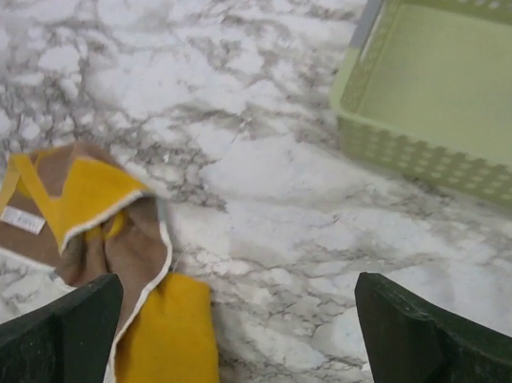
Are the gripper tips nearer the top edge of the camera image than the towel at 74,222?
No
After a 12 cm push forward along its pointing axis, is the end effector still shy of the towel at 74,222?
Yes
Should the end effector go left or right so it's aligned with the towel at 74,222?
Left
